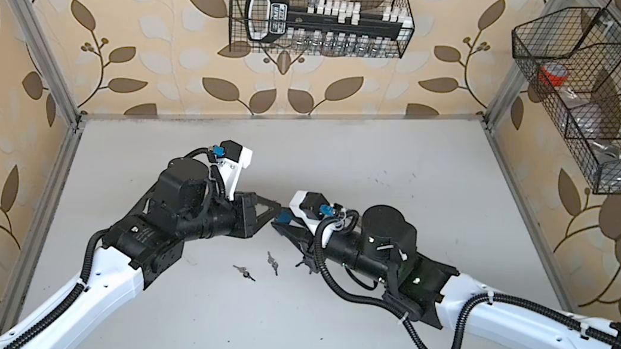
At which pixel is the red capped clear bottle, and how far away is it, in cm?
(555, 74), 89.4 cm
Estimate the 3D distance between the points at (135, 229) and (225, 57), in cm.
66.6
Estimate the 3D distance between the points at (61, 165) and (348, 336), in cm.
85.0
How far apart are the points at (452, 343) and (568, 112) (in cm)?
44.4
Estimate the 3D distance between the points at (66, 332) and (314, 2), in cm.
67.7
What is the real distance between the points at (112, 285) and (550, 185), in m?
0.994
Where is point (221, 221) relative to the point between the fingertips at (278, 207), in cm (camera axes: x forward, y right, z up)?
-9.2, -8.7, -1.0
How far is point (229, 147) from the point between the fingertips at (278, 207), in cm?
13.8
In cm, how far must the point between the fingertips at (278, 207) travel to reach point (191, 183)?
20.6
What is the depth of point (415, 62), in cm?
113.0
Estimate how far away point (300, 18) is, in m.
0.861
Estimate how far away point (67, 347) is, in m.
0.461
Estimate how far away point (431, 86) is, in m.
1.185
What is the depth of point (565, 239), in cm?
97.7
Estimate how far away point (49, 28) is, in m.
1.061
